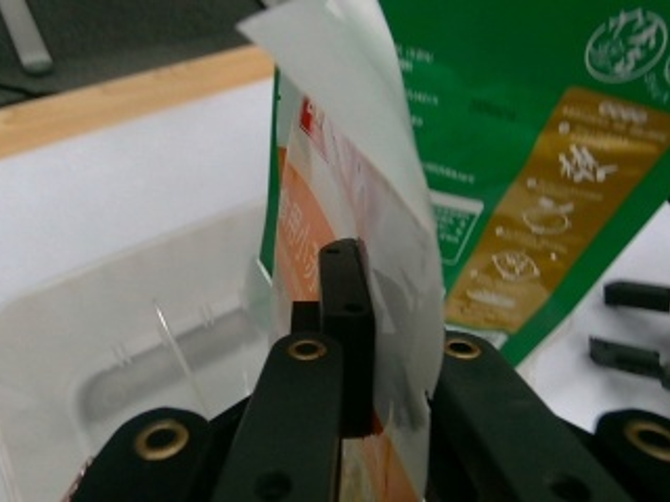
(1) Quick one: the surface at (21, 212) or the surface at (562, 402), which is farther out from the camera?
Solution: the surface at (562, 402)
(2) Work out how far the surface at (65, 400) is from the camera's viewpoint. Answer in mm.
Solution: 246 mm
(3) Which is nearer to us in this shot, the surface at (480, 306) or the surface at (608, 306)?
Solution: the surface at (480, 306)
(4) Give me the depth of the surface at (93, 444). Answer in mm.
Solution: 242 mm
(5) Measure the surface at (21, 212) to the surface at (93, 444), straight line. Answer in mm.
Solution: 165 mm
